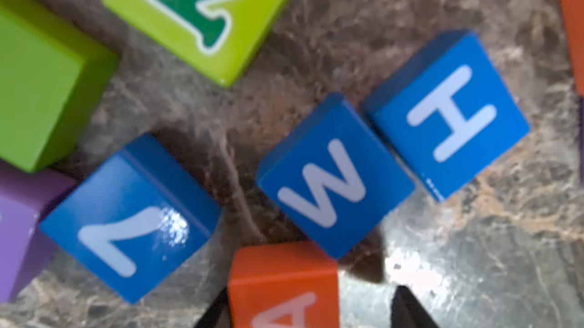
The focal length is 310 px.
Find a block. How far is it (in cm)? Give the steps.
Location: (286, 310)
Opposite edges: (231, 311), (340, 297)
Size in pixels = sqrt((340 - 231)^2 + (311 - 297)^2) = 110 px
Real size: about 3.0 cm
Distance from the camera = focal length * real size / size in pixels = 310 * 3.0 / 110 = 8.5 cm
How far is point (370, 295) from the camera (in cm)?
10.4
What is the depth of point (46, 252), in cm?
8.4
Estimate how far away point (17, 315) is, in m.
0.095
